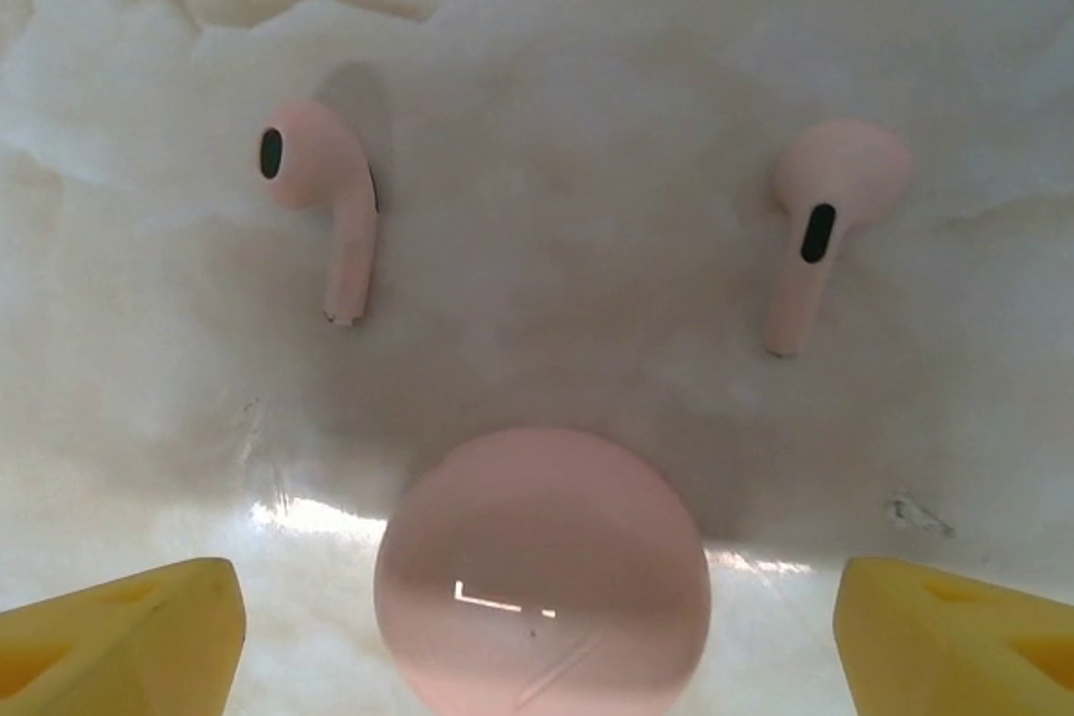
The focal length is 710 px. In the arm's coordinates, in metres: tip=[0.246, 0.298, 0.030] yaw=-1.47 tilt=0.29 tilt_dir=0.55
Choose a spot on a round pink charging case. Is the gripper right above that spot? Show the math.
Round pink charging case: at (541, 587)
Spot straight below the gripper: (544, 572)
Offset right in the image ~ 0.000 m
Offset up in the image ~ -0.002 m
Image right, in the arm's axes = (cos(yaw), sin(yaw)) = (cos(-1.47), sin(-1.47)) = (0.101, -0.995)
Image up, in the arm's axes = (-sin(yaw), cos(yaw)) = (0.995, 0.101)
Move = offset right * image right + offset up * image up = 0.000 * (0.101, -0.995) + (-0.002) * (0.995, 0.101) = (-0.002, 0.000) m
Target = tip + move = (0.246, 0.298) + (-0.002, 0.000) = (0.244, 0.298) m
Length of the move = sqrt((-0.002)**2 + 0.000**2) = 0.002 m
Lined up (within 0.02 m)? 0.002 < 0.02, so yes
